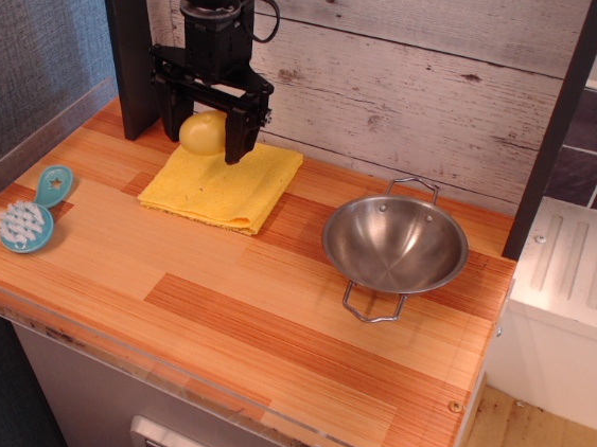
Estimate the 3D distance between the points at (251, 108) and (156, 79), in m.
0.079
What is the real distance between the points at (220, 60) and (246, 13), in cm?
3.9
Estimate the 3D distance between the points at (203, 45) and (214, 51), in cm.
1.0
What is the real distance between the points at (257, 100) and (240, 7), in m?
0.062
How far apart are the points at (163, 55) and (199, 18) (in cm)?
6.3
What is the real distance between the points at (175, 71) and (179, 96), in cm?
2.0
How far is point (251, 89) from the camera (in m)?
0.439
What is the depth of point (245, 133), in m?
0.460
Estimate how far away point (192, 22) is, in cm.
42.9
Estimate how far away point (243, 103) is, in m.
0.452
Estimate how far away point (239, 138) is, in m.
0.461
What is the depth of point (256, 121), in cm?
45.6
